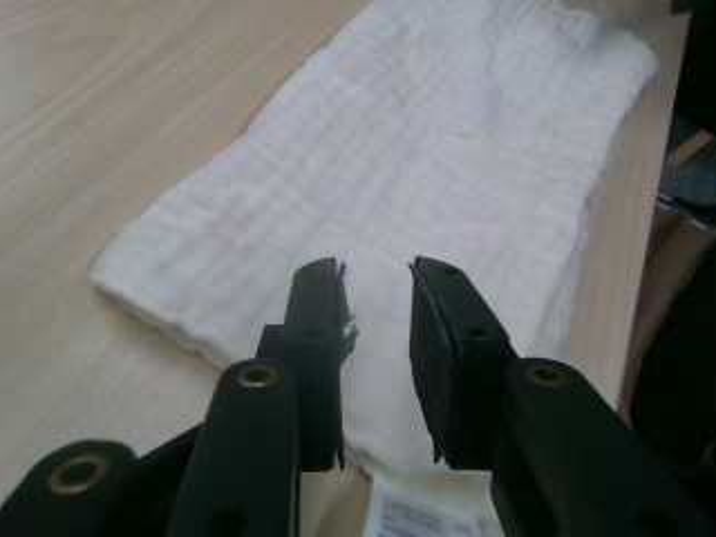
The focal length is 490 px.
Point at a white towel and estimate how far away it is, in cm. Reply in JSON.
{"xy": [421, 151], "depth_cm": 20.5}
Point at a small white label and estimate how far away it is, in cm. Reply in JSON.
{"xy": [417, 513], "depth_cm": 13.2}
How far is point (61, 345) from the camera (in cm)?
13.5
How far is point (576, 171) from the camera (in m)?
0.219
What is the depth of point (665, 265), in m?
0.287
